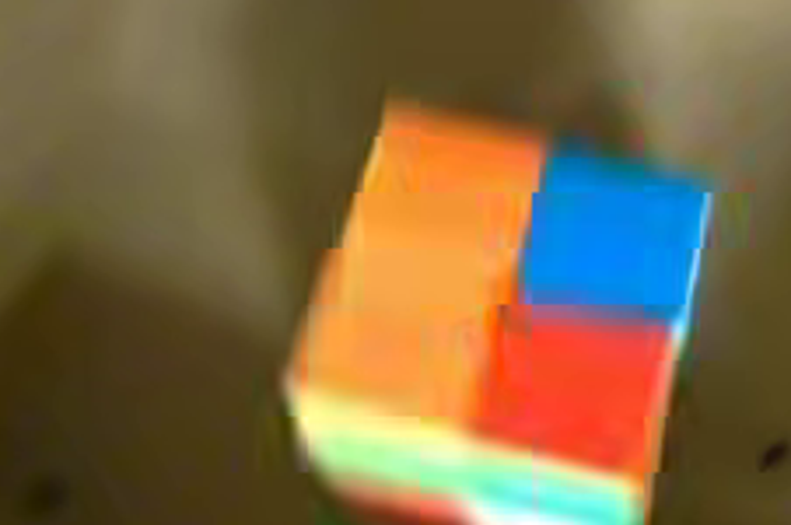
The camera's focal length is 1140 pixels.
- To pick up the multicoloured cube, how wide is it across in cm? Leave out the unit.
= 5.4
